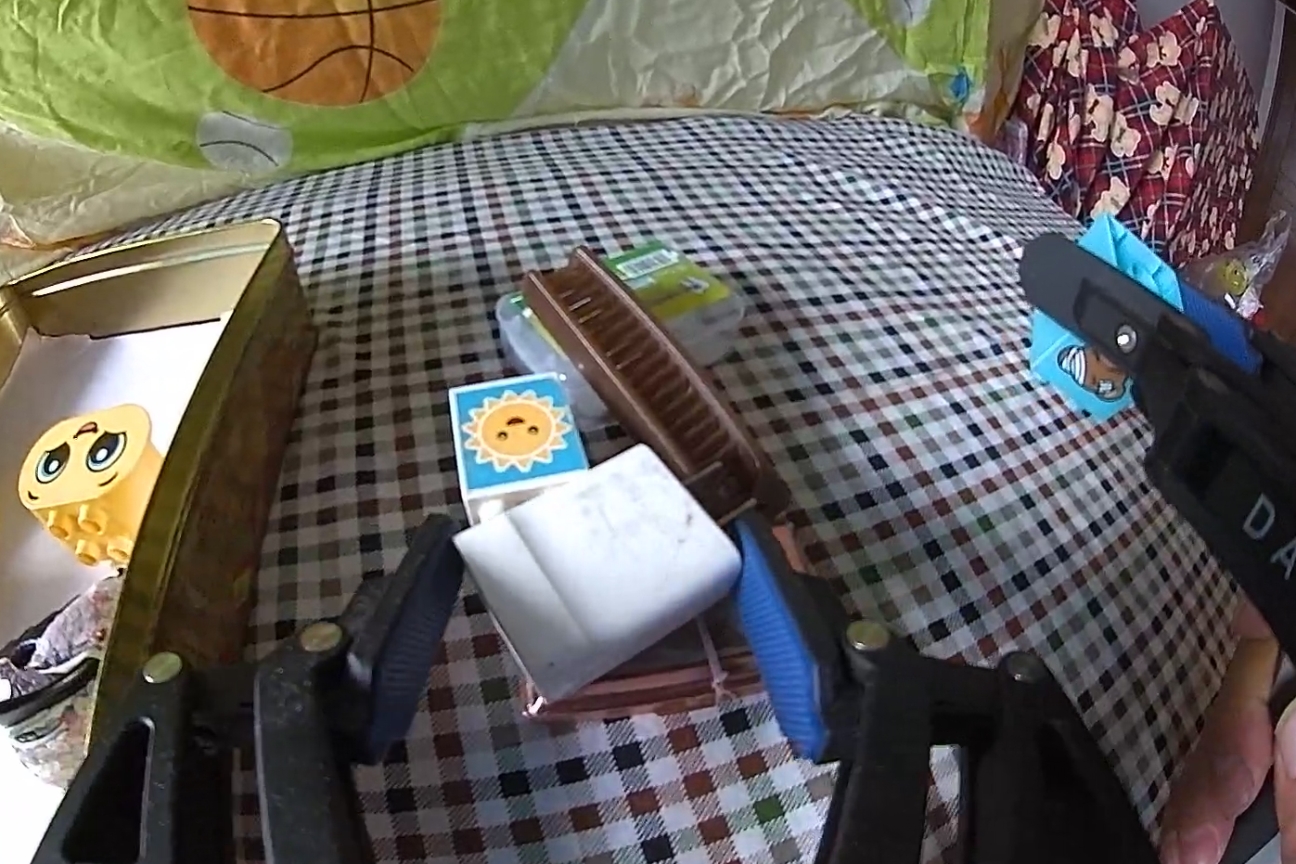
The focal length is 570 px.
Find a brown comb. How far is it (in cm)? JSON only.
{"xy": [657, 379], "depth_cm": 15.7}
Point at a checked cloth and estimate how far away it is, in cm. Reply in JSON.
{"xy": [842, 323], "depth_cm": 22.7}
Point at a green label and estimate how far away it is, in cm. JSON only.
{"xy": [675, 295], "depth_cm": 19.5}
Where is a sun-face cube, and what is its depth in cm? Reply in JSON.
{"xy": [518, 439], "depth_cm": 14.0}
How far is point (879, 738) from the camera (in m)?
0.05
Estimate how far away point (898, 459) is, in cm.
17.4
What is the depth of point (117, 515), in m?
0.12
